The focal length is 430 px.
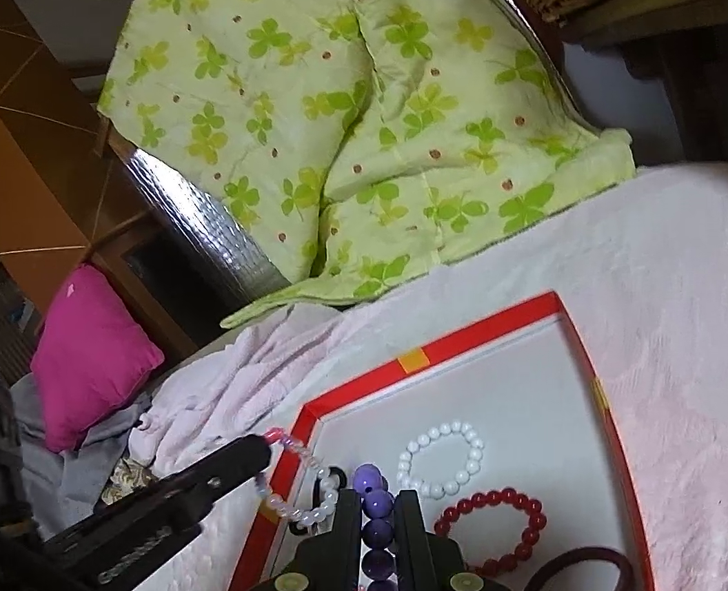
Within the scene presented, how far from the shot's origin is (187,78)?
0.861 m

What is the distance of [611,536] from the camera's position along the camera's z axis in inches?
6.00

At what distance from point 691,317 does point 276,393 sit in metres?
0.525

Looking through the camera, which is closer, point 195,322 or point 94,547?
point 94,547

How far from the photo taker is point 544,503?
0.633 feet

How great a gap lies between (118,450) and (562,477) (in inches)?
32.27

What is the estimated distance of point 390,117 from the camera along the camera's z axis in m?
0.806

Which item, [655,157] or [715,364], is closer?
[715,364]

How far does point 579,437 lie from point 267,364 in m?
0.463

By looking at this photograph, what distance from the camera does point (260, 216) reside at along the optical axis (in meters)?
0.929

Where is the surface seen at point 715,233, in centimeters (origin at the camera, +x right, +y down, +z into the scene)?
(31.9, -8.1, 29.1)

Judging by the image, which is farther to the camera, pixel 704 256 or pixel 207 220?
pixel 207 220

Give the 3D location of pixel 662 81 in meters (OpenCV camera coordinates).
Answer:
(0.647, -0.535, 0.696)

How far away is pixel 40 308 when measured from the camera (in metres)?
1.010

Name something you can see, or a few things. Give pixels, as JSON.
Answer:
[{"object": "purple bead bracelet", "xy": [379, 546]}, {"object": "dark red hair band", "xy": [582, 574]}, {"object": "tray", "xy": [613, 450]}]

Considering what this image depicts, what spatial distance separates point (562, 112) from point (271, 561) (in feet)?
2.783

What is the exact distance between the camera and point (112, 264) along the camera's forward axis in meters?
0.924

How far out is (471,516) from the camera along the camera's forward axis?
21.3cm
